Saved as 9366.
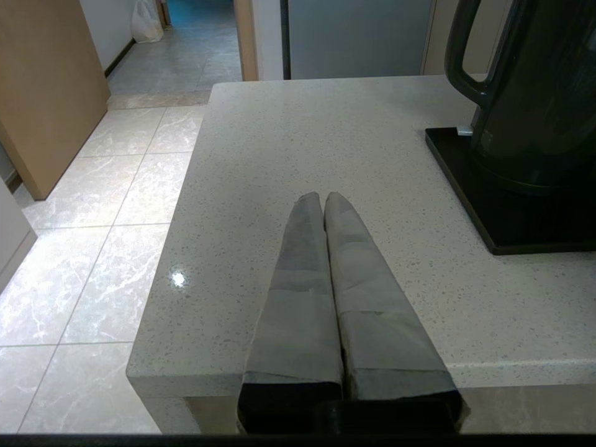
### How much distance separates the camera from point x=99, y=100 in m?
2.9

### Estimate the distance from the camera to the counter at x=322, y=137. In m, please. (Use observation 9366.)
0.6

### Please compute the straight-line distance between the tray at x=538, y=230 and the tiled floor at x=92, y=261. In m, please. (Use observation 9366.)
1.7

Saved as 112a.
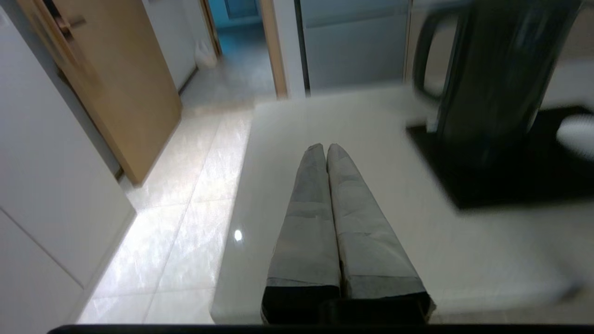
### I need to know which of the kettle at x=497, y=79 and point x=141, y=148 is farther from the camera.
point x=141, y=148

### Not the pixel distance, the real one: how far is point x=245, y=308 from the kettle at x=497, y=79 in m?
0.5

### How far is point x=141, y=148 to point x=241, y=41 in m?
3.8

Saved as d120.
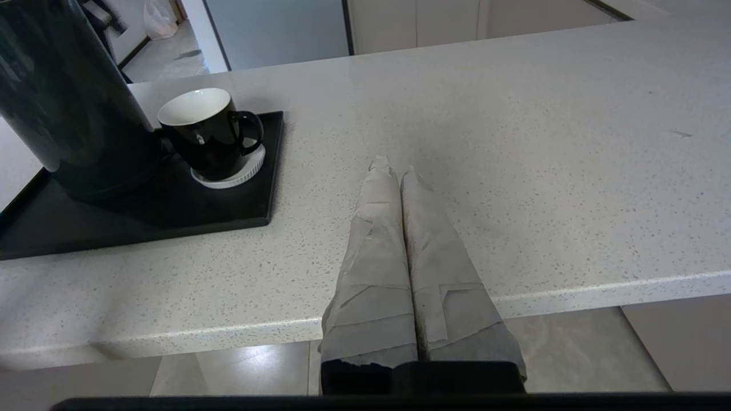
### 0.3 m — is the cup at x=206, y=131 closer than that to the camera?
no

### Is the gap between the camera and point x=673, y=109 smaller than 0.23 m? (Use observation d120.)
no

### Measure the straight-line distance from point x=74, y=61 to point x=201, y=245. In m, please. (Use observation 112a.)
1.2

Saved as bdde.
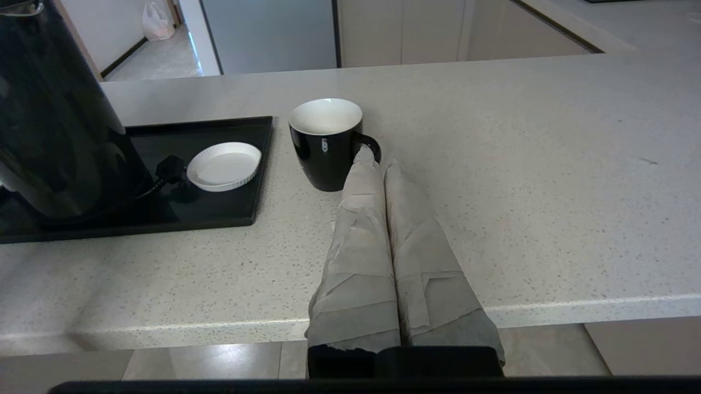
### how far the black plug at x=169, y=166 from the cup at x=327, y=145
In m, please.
0.2

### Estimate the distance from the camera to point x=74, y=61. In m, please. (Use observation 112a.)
1.7

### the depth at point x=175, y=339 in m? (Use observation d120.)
0.3

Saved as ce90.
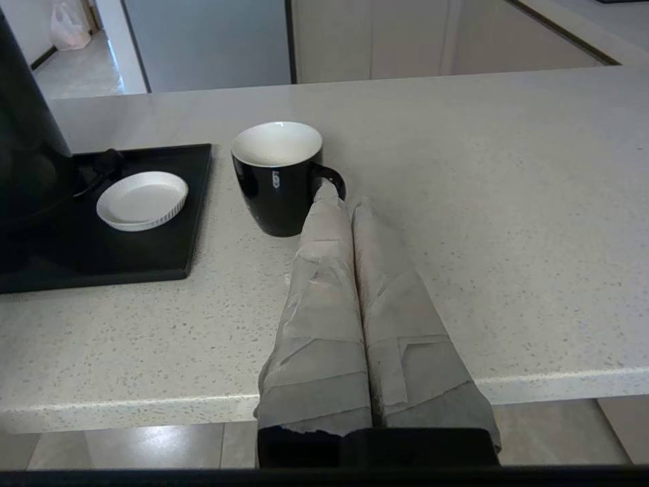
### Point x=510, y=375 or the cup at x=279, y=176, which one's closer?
point x=510, y=375

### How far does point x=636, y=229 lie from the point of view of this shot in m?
0.4

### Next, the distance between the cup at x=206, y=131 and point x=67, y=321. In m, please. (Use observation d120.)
0.2

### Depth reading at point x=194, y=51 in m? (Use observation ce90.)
1.6

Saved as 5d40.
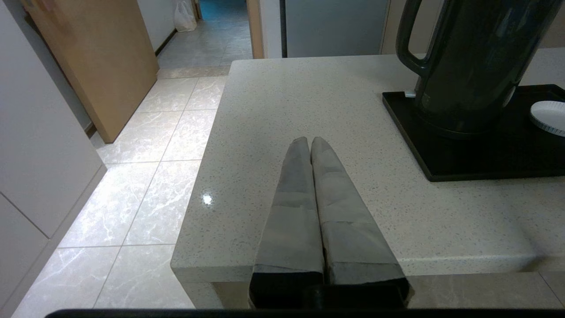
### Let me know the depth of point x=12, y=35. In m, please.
1.3

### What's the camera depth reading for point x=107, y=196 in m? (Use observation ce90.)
0.5

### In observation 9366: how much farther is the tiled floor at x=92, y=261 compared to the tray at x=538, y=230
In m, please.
1.3

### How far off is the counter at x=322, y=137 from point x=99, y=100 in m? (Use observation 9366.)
2.8

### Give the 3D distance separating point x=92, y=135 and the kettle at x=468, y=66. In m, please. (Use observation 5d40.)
2.3

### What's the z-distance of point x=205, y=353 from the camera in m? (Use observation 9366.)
0.3

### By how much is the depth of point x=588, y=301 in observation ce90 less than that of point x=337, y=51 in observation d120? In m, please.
1.3

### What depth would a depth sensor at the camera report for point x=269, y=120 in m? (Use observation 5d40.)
0.6

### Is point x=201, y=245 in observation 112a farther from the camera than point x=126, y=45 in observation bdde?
no

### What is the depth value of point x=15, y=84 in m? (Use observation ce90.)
0.4

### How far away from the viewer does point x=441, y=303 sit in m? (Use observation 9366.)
0.4

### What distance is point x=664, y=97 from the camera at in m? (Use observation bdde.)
0.6

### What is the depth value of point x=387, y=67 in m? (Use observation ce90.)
1.7

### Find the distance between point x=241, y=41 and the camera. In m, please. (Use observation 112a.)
5.4

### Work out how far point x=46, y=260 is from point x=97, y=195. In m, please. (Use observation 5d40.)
0.4

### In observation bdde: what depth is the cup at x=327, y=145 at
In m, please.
0.4

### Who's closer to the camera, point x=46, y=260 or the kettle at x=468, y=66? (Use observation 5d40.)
kettle at x=468, y=66

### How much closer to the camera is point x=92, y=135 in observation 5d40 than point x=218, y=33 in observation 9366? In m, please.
2.5

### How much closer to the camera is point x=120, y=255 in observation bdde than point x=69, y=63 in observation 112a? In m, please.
1.3

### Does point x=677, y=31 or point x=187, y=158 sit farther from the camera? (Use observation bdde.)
point x=677, y=31

